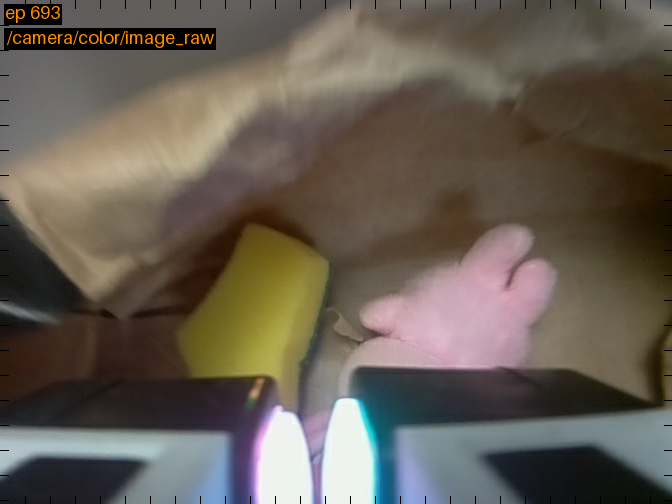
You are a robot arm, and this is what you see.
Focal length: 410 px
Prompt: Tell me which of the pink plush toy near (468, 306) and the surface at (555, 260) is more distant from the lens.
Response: The surface at (555, 260)

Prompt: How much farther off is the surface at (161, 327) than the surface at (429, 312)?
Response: Roughly 21mm

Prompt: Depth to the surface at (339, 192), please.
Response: Roughly 148mm

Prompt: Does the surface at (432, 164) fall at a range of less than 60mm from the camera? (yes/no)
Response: No

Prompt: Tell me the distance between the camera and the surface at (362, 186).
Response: Roughly 146mm

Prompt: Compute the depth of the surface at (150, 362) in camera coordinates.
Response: Roughly 155mm

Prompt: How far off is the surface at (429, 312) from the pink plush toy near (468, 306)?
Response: Roughly 13mm

